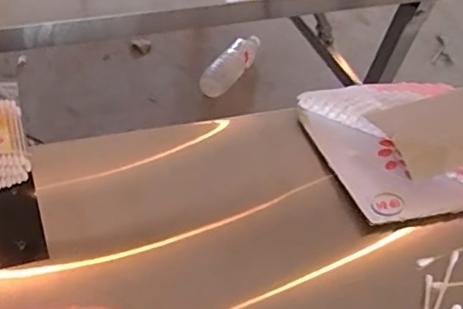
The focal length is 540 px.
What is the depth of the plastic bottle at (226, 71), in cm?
125.5
